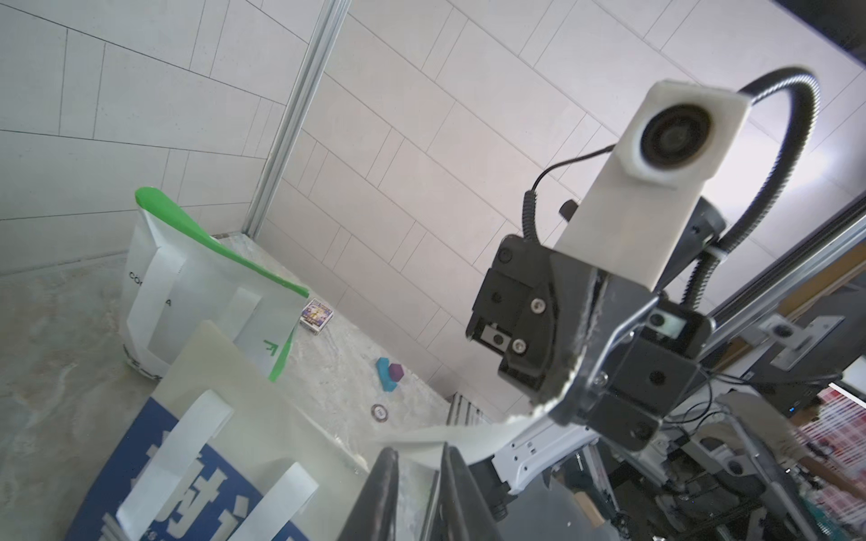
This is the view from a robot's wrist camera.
**Question:** how far is the green-and-white bag at x=191, y=282 off the gripper centerline, left or right? Round it.
**Answer:** Left by 10 inches

**Question:** Forward gap along the approach axis between gripper tips and the green-and-white bag at x=191, y=282? Round it.
**Answer:** 9 inches

